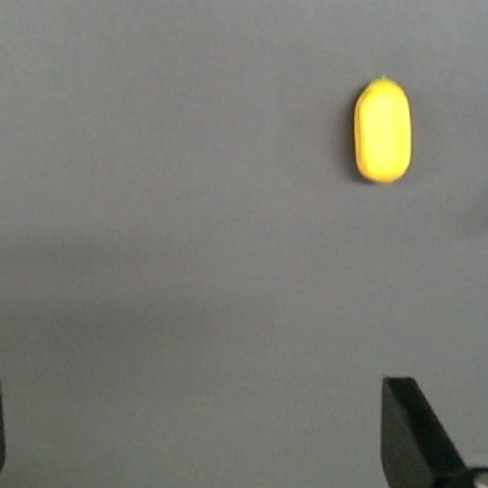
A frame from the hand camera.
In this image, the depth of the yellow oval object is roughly 53 cm.
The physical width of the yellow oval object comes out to 5 cm.
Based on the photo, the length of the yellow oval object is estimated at 9 cm.
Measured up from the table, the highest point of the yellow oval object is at 5 cm.
